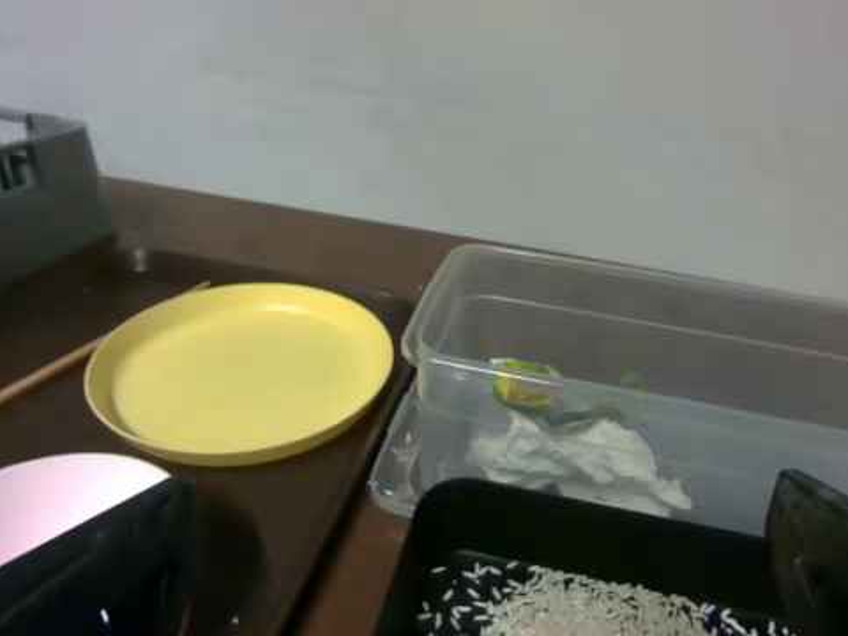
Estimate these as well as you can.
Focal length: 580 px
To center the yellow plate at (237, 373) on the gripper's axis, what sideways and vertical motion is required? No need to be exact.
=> 16 centimetres to the left, then 12 centimetres down.
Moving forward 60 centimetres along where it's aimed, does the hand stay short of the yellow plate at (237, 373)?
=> No.
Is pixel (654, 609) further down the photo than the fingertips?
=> Yes.
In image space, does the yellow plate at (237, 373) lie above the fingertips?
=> Yes.
